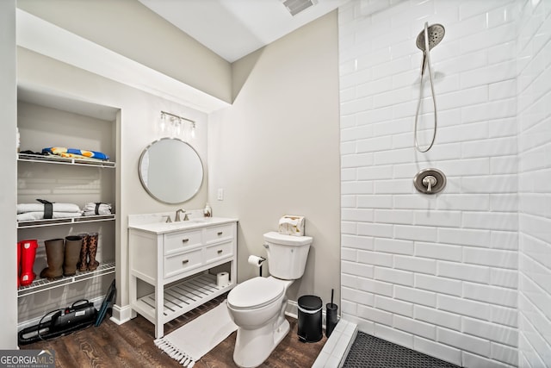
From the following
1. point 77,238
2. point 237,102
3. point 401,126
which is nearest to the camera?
point 401,126

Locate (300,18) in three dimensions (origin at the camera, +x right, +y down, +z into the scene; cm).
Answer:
(23, -147, 192)

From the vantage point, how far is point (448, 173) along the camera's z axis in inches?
52.8

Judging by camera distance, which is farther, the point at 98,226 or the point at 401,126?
the point at 98,226

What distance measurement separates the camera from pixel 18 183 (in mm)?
1676

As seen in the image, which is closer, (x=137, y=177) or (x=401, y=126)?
(x=401, y=126)

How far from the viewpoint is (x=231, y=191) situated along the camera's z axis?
2.52 meters

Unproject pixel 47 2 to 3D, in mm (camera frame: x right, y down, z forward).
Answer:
(-1413, -1128, 1344)

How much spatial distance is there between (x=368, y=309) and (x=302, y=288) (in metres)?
0.56

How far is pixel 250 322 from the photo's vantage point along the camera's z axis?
4.57 feet

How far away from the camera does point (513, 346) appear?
119 centimetres

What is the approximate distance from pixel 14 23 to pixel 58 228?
1741 millimetres

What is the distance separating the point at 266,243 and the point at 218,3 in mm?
2070

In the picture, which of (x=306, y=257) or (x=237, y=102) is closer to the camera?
(x=306, y=257)

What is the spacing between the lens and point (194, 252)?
78.0 inches

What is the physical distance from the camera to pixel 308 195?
1.95m

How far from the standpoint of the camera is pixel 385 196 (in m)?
1.56

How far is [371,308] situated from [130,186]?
2.31 meters

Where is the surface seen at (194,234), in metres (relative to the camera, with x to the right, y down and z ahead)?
(-0.74, 0.46, 1.98)

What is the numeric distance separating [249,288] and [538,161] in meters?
1.77

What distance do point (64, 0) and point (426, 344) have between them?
3230 mm

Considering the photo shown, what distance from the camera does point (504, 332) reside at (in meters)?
1.21

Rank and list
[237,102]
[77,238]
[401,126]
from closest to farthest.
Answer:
[401,126], [77,238], [237,102]
